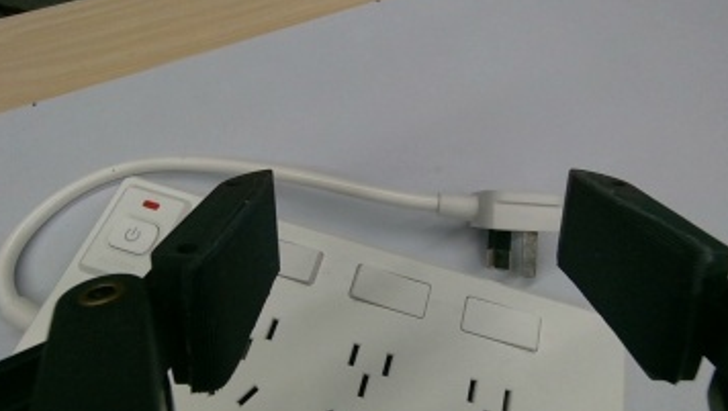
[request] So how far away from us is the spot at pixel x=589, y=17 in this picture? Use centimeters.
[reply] It's about 27.5 cm away.
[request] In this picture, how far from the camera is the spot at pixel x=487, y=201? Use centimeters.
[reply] Depth: 18.2 cm.
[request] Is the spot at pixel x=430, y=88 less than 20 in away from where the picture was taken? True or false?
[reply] True
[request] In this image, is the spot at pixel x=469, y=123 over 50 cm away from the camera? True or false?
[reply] False
